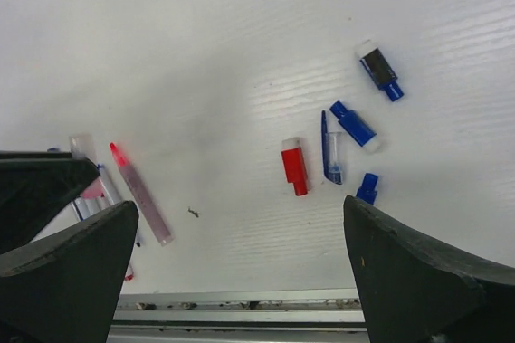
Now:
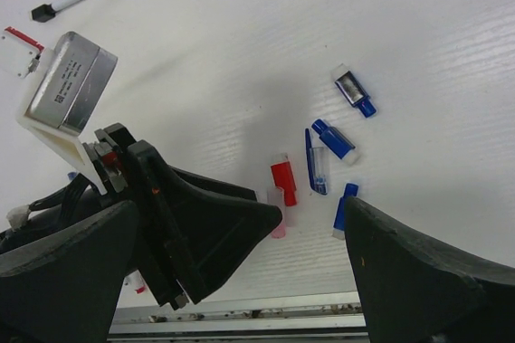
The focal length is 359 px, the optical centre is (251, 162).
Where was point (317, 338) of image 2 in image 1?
[319, 332]
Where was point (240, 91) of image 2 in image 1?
[248, 65]
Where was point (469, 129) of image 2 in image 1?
[506, 120]
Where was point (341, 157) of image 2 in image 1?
[362, 145]
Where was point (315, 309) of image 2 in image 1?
[318, 303]
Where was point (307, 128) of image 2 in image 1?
[324, 111]
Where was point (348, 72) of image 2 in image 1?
[376, 50]
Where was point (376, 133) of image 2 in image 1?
[402, 119]
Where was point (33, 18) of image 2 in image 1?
out of view
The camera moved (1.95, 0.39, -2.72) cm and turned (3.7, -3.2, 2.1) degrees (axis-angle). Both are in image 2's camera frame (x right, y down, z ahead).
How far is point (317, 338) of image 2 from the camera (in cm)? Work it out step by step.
In image 1: (319, 332)
Lens distortion: small
With the camera's turn undone = (319, 332) rotated by (-3.7, 3.2, -2.1) degrees = (350, 361)
Disparity in x = 350 - 317 = 33 px
Pixels from centre = 350 - 251 = 99 px
Depth = (focal length × move right - pixels from centre × move ahead) / disparity = (359 × 1.95 - 99 × (-2.72)) / 33 = (700.05 - (-269.28)) / 33 = 969.33 / 33 = 29.4 cm
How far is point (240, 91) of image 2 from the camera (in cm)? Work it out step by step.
In image 1: (248, 65)
Lens distortion: small
With the camera's turn undone = (248, 65) rotated by (-3.7, 3.2, -2.1) degrees = (265, 89)
Disparity in x = 265 - 240 = 25 px
Pixels from centre = 265 - 251 = 14 px
Depth = (focal length × move right - pixels from centre × move ahead) / disparity = (359 × 1.95 - 14 × (-2.72)) / 25 = (700.05 - (-38.08)) / 25 = 738.13 / 25 = 29.5 cm
